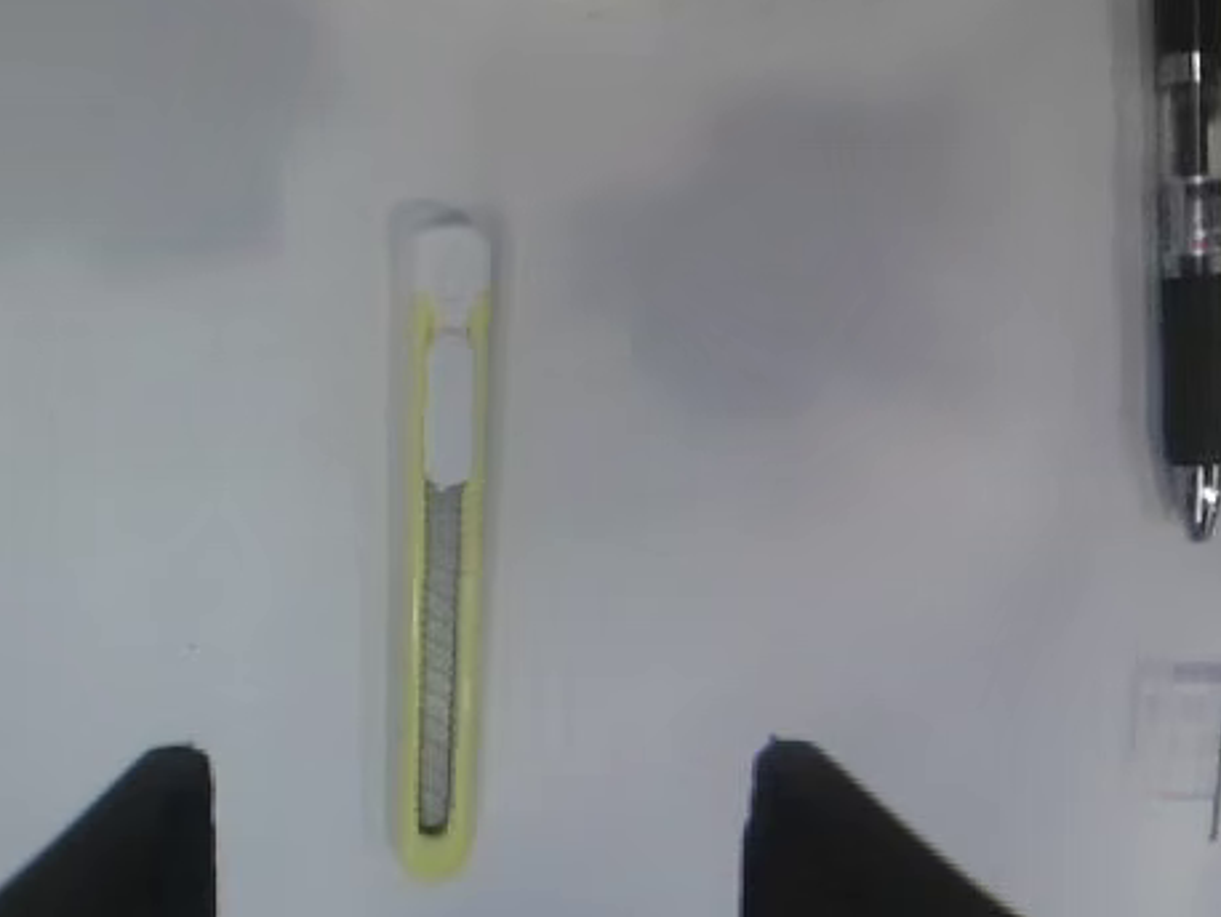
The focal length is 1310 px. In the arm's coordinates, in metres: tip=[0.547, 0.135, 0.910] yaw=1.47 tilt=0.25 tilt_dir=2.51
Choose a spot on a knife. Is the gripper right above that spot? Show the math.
Knife: at (443, 550)
Going straight down, the gripper lands at: (383, 544)
Gap right in the image: about 0.012 m
Gap up in the image: about -0.001 m
Image right, in the arm's axes = (cos(yaw), sin(yaw)) = (cos(1.47), sin(1.47)) = (0.101, 0.995)
Image up, in the arm's axes = (-sin(yaw), cos(yaw)) = (-0.995, 0.101)
Move = gap right * image right + gap up * image up = 0.012 * (0.101, 0.995) + (-0.001) * (-0.995, 0.101) = (0.002, 0.012) m
Target = tip + move = (0.547, 0.135) + (0.002, 0.012) = (0.549, 0.147) m
Length of the move = sqrt(0.002^2 + 0.012^2) = 0.012 m
Lined up (within 0.02 m)? 0.012 < 0.02, so yes
